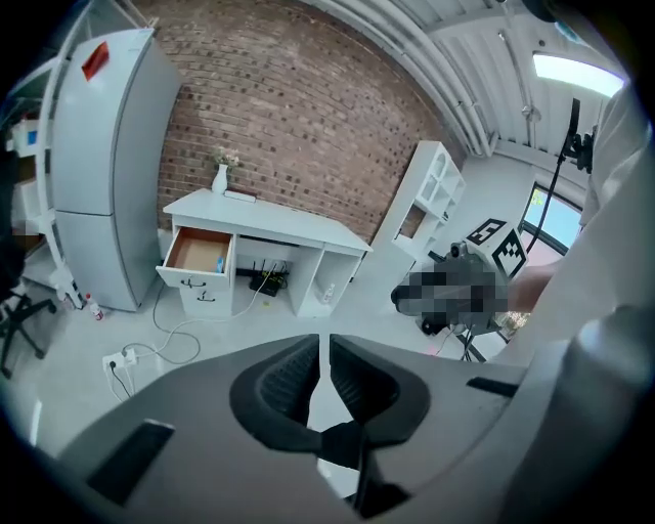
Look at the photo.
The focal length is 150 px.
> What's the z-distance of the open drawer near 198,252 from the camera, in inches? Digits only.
28.7
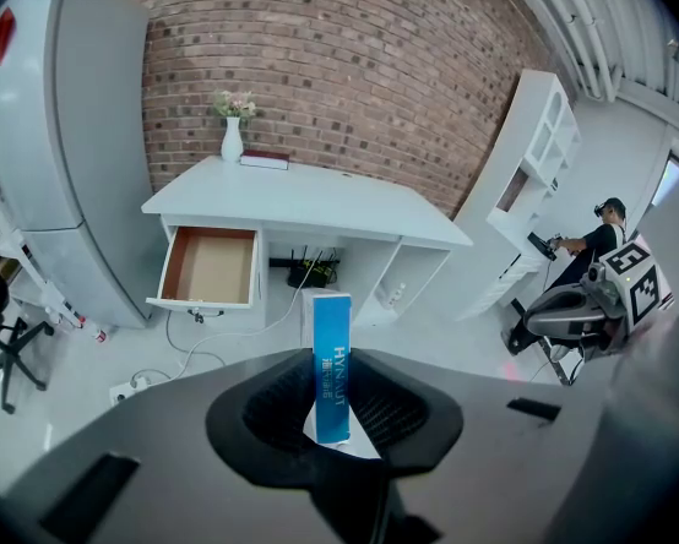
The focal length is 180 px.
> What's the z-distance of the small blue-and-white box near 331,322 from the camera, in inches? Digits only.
3.8
